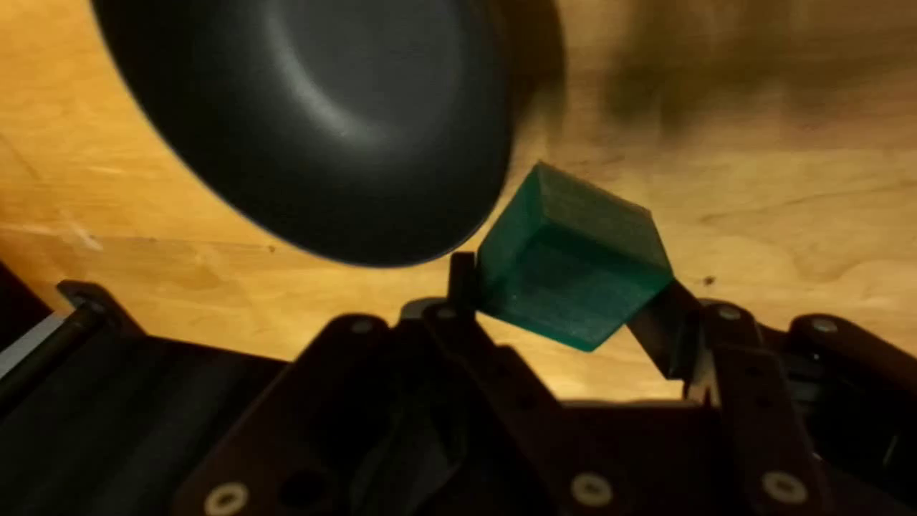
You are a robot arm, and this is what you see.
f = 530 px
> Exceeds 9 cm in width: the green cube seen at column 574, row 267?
No
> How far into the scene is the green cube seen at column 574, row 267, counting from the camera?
Somewhere near 0.132 m.
